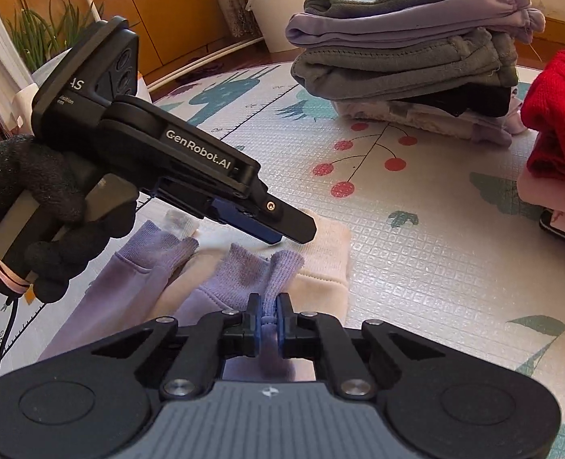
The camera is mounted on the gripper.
So how much further back is the point at <450, 147> than the point at <442, 315>, then?

12.2cm

please estimate depth for the point at <69, 218>

14.2cm

Checking: how far is the point at <77, 78> from my camera right now?

13.1cm

Hey, which is nearer the camera, the point at <152, 373> or the point at <303, 164>?

the point at <152, 373>

